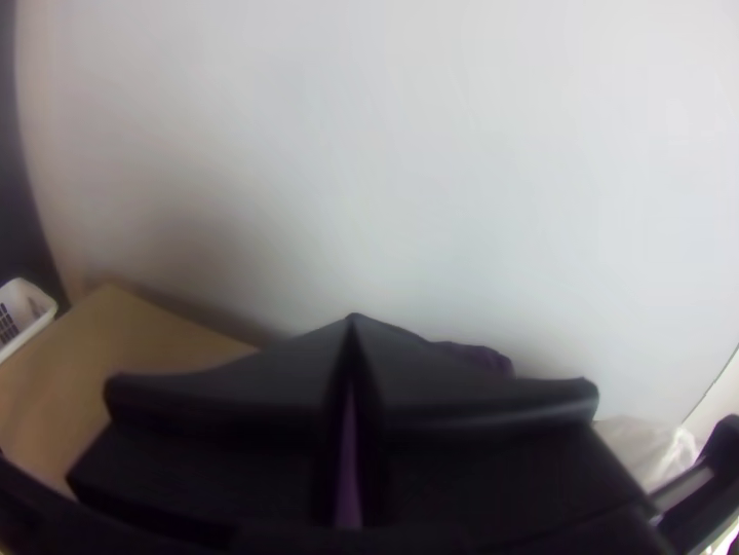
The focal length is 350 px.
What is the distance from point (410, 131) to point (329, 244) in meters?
0.236

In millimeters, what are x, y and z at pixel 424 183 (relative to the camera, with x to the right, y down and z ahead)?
(80, -134, 492)

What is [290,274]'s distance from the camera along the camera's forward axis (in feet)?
2.151

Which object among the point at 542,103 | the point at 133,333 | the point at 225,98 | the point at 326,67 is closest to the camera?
the point at 542,103

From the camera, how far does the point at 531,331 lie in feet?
1.874

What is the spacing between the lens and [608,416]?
0.629 metres

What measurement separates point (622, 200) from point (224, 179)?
666mm

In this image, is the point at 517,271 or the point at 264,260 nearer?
the point at 517,271

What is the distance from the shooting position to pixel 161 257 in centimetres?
76.1

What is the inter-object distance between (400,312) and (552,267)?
274 mm

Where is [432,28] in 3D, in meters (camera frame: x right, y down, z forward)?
(0.087, -0.318, 0.368)

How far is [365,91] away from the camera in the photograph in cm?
44.1

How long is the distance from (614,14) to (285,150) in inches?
21.27

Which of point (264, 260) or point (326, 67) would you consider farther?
point (264, 260)

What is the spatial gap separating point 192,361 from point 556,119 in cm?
70.2

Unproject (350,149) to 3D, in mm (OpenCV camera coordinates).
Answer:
(-27, -187, 494)

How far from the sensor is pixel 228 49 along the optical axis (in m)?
0.450

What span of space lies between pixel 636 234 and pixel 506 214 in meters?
0.224

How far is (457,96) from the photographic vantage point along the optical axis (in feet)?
1.350

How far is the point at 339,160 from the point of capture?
509mm

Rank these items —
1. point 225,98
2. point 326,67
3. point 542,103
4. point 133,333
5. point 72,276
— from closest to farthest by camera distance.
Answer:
point 542,103 < point 326,67 < point 225,98 < point 133,333 < point 72,276

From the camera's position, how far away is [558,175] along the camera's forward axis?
0.426 meters

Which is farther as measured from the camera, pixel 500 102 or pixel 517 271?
pixel 517 271
